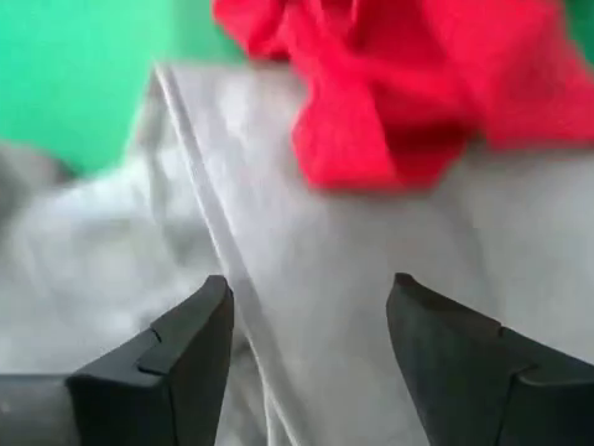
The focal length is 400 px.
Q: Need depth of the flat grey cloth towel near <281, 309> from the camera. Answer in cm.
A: Around 13.0 cm.
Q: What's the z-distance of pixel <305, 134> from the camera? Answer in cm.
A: Around 14.0 cm.
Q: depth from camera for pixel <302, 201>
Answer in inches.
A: Around 5.6 in.
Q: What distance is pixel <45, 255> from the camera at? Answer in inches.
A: Around 5.8 in.
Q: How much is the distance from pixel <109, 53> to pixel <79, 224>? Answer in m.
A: Around 0.078 m.
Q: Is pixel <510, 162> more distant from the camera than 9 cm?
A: Yes.
